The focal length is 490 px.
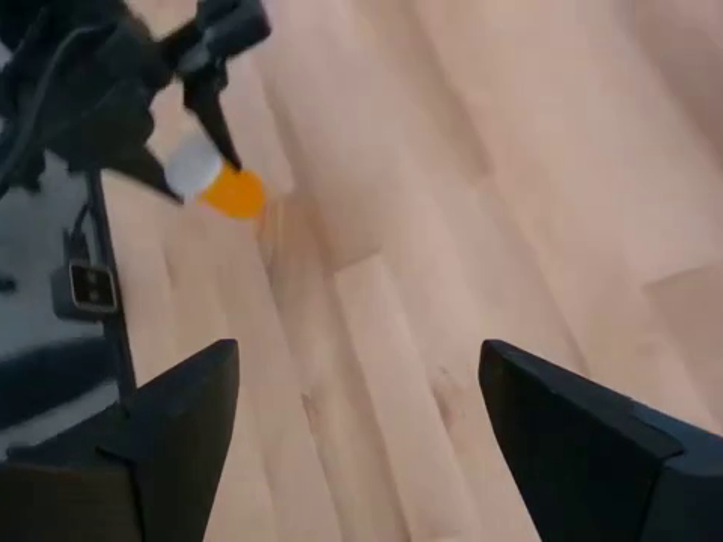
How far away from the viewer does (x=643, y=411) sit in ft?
0.244

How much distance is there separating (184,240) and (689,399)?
1.238 ft

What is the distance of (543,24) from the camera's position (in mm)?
353

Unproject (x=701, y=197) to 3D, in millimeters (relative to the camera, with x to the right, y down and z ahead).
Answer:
(197, -43, 300)

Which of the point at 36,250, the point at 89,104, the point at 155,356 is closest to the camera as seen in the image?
the point at 89,104

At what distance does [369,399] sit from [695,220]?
226 mm

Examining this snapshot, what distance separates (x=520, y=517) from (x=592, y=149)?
232 millimetres

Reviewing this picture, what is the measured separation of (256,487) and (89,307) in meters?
0.203

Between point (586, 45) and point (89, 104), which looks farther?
point (586, 45)

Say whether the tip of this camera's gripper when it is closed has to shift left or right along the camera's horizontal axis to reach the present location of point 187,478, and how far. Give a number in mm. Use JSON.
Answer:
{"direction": "left", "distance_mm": 28}

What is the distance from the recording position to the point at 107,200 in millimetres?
462

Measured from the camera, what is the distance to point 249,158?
0.414m

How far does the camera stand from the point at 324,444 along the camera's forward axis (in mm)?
340

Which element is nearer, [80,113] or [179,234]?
[80,113]

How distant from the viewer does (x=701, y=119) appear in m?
0.309

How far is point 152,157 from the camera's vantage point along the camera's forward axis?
306 millimetres

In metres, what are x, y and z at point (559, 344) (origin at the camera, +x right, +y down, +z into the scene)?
(0.120, 0.045, 0.307)

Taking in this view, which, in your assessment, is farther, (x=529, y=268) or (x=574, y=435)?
(x=529, y=268)

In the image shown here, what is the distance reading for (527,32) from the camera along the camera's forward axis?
35.6 cm

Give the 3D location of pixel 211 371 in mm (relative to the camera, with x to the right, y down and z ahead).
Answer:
(-27, 18, 84)

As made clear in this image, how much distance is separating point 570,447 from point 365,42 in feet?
1.274

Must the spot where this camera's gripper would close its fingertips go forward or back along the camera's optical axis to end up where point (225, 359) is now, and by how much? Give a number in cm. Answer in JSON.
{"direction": "back", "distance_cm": 1.9}

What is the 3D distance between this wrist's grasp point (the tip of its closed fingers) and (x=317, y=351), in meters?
0.253

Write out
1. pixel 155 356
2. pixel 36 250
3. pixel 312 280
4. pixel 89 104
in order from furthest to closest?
pixel 36 250, pixel 155 356, pixel 312 280, pixel 89 104

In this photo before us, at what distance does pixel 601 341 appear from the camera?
300 mm

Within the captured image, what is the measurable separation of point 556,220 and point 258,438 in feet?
0.848

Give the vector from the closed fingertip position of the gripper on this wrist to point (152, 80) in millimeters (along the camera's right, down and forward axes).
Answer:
(-111, -120, 137)
